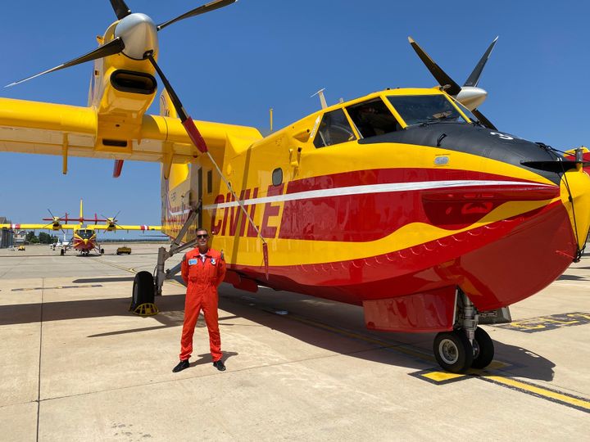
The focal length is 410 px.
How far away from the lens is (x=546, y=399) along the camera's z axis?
156 inches

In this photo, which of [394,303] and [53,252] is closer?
[394,303]

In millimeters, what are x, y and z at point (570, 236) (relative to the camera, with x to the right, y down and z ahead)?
(2534, 139, 3770)

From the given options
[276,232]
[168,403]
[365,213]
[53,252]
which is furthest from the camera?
[53,252]

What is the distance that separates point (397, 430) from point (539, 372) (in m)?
2.58

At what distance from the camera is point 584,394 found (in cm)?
411

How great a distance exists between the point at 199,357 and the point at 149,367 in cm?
67

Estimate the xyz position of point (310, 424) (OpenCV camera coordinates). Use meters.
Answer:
(0.13, 1.69, 3.41)

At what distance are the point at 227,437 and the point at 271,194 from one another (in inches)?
161

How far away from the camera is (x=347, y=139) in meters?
5.34

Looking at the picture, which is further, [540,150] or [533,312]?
[533,312]

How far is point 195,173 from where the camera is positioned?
10.5m

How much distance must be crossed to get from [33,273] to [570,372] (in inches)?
846

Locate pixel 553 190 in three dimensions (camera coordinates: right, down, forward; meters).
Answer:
(2.28, -0.27, 3.62)

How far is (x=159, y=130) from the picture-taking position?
27.9ft

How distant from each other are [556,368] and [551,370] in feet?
0.38

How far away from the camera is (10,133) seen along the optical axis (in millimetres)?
8188

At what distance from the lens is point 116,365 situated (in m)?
5.05

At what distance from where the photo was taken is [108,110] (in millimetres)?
7562

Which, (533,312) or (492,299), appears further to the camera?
(533,312)

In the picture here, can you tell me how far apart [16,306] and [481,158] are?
10603 millimetres

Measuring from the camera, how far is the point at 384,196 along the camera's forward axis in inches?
183

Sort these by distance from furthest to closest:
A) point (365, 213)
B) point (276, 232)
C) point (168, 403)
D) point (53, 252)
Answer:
point (53, 252) > point (276, 232) > point (365, 213) > point (168, 403)
